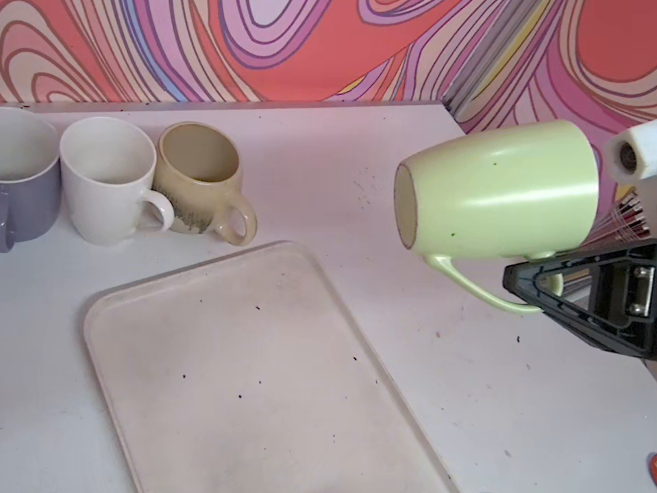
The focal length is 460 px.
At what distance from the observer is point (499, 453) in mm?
512

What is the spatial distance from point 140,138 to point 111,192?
0.067 m

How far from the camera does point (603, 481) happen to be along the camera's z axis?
55.3 centimetres

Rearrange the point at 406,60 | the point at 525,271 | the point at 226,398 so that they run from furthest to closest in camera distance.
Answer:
1. the point at 406,60
2. the point at 226,398
3. the point at 525,271

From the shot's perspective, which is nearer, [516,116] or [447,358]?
[447,358]

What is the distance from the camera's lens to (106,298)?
1.326 ft

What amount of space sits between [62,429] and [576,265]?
0.390m

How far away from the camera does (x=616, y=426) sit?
612 millimetres

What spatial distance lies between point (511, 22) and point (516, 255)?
677 millimetres

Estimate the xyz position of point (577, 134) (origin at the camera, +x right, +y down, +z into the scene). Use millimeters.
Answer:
(148, -63, 307)

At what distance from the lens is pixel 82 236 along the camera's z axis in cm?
44.1

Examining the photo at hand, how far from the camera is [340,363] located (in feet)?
1.596

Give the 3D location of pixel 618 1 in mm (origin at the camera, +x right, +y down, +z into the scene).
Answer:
(407, -326, 738)

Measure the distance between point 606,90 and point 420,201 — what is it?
0.613 m

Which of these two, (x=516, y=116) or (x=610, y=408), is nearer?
(x=610, y=408)

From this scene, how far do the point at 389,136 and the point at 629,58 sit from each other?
34.1cm

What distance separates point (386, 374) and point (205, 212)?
0.247m

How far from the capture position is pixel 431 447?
1.534ft

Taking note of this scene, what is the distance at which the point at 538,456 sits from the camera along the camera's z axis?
533mm

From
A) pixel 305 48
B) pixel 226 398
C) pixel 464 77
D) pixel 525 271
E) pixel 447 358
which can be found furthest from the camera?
pixel 464 77

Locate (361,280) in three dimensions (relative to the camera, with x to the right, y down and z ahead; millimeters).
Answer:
(37, 39, 571)

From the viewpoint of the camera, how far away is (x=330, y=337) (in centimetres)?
50.1

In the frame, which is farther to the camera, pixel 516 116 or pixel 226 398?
pixel 516 116
